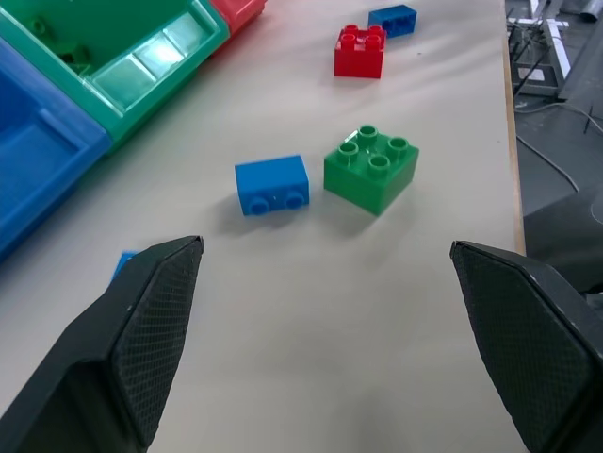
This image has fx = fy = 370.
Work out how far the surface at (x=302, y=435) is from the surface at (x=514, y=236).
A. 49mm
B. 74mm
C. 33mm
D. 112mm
D.

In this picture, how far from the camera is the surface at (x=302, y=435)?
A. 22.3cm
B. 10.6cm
B.

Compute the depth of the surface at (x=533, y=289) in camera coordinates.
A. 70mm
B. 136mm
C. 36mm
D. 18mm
A.

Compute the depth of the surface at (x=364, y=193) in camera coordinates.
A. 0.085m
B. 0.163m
B.

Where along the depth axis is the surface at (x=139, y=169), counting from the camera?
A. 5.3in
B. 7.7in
B.

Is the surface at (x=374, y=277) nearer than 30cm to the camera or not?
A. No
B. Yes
B.

